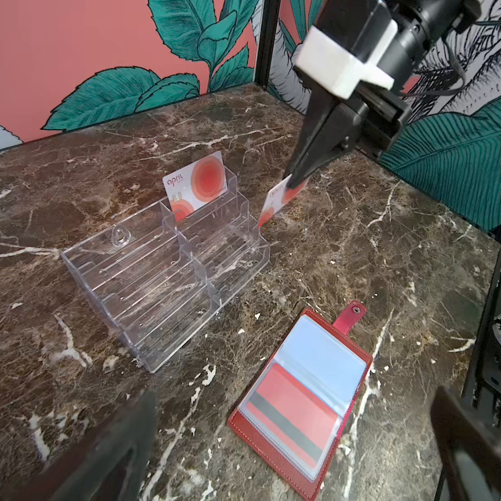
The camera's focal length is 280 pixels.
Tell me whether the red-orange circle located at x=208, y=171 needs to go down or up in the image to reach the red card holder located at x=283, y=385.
down

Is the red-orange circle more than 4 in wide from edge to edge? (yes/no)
no

